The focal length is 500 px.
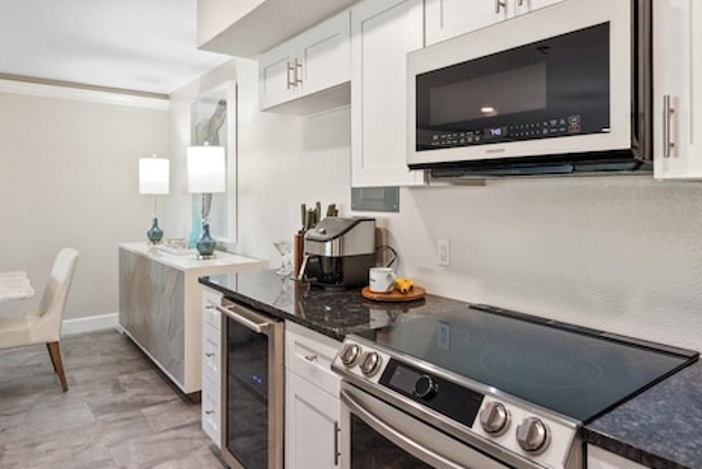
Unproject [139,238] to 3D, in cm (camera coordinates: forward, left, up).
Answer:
(549, 223, -3)

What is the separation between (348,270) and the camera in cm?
227

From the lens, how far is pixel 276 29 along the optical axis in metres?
2.52

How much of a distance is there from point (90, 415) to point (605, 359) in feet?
10.1

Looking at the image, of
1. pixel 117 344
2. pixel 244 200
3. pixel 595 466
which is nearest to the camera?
pixel 595 466

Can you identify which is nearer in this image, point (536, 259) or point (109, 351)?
point (536, 259)

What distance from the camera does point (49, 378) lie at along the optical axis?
3895 mm

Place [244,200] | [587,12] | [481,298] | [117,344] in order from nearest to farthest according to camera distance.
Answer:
1. [587,12]
2. [481,298]
3. [244,200]
4. [117,344]

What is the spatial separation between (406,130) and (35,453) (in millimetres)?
2591

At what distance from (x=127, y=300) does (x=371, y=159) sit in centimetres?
348

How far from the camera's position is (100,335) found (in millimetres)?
5083

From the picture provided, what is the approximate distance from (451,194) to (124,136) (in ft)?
14.4

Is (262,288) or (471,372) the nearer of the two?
(471,372)

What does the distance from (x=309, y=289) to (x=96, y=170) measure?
12.6 feet

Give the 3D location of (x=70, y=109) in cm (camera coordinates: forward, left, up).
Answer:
(501, 273, 123)

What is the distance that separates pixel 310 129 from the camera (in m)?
2.96

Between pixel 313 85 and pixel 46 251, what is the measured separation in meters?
3.92

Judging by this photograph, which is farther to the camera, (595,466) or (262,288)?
(262,288)

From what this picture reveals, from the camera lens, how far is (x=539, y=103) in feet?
4.20

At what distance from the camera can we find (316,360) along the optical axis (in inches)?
67.9

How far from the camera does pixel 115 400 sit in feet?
11.4

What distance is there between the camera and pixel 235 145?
3.96m

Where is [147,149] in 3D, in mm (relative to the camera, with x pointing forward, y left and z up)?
(5469, 2169, 924)
